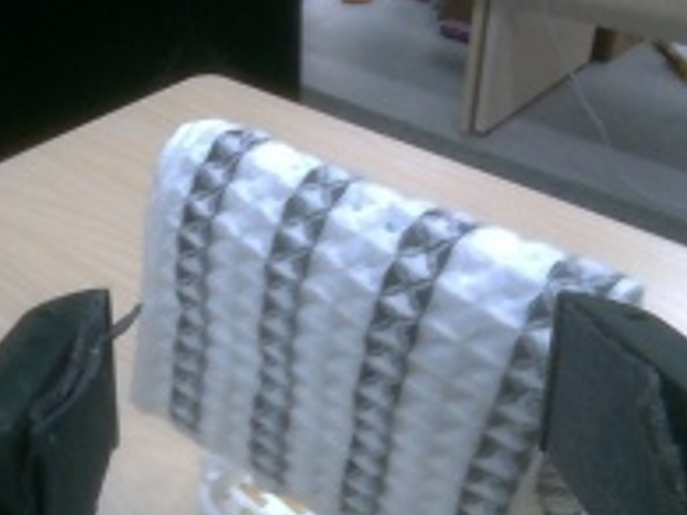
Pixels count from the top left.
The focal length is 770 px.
Range to the surface at x=128, y=19, in mm? Digits only.

1454

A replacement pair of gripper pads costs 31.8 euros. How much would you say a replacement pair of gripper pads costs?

31.8 euros

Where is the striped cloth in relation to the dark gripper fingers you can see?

Between the two fingers

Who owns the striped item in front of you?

I can't tell from the photo who owns it.

Depth to the cloth seen at x=361, y=343, please. Use mm. Digits only.

204

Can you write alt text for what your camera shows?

A white and grey striped textured cloth hangs above a light wood-coloured surface, with dark gripper fingers on either side.

